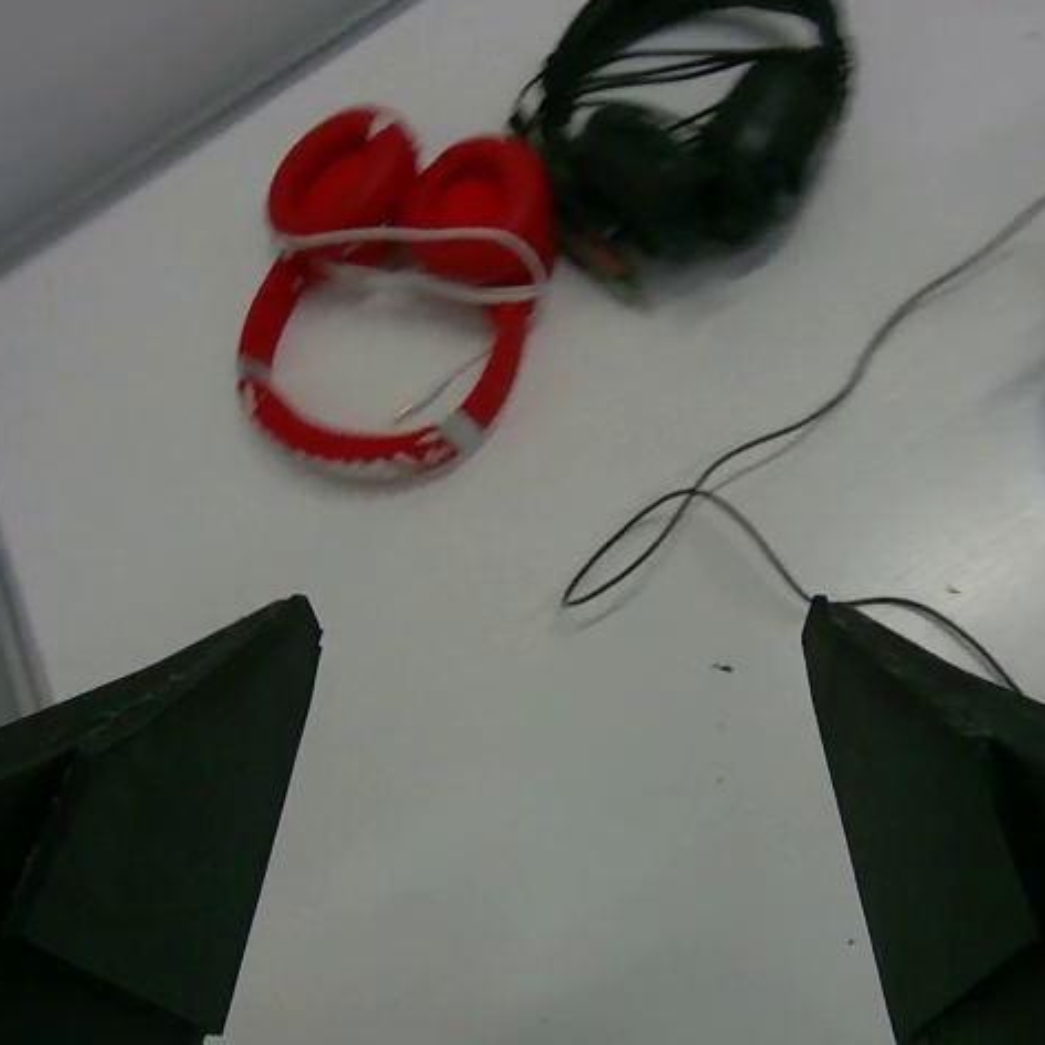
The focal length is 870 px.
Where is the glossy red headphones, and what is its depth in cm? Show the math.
Position in the image: (350, 198)
Edges: (357, 477), (423, 172)
Size in pixels = √((423 − 357)² + (477 − 172)²) = 312 px
Real size ≈ 16.7 cm
Distance = focal length × real size / size in pixels = 870 × 16.7 / 312 = 46.6 cm
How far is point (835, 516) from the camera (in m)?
0.409
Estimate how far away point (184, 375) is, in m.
0.516
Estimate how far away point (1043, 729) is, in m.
0.088
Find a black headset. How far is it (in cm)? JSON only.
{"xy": [656, 182], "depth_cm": 40.1}
